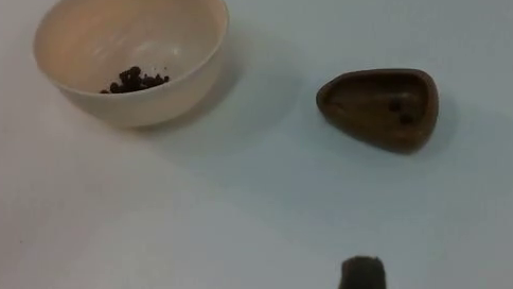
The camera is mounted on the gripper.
### Would a 40mm slot accommodate the cup at (357, 100) widthwise?
No.

### What distance separates the bowl at (136, 23) from the cup at (357, 100)? [mm]
202mm.

